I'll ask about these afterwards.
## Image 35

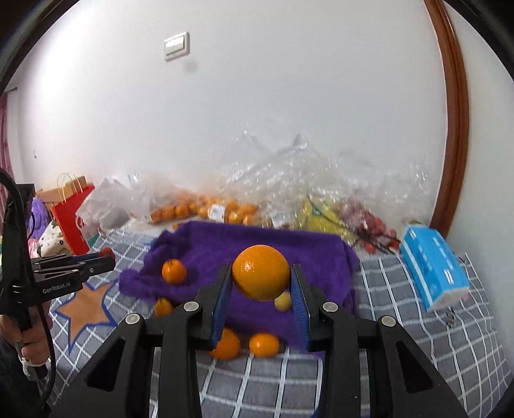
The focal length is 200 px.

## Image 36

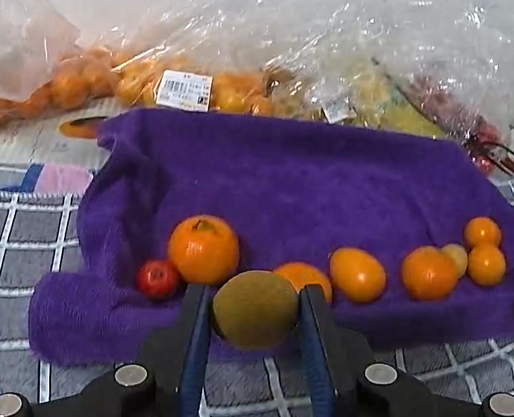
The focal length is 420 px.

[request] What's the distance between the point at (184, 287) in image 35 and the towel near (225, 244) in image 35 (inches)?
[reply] 5.1
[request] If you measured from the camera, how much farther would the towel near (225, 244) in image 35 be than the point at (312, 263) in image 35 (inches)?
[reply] 2.5
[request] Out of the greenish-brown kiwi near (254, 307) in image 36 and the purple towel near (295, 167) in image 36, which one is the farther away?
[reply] purple towel
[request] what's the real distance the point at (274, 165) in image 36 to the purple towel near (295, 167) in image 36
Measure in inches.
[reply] 0.7
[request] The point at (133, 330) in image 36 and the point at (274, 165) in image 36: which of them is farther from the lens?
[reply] point at (274, 165) in image 36
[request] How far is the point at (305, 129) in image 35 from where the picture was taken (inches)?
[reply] 17.3
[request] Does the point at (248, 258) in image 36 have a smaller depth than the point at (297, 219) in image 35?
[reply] Yep
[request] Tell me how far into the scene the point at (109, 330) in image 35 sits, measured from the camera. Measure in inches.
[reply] 8.0
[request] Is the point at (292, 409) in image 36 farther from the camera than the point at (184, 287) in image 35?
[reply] Nope
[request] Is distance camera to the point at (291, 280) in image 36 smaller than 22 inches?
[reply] Yep
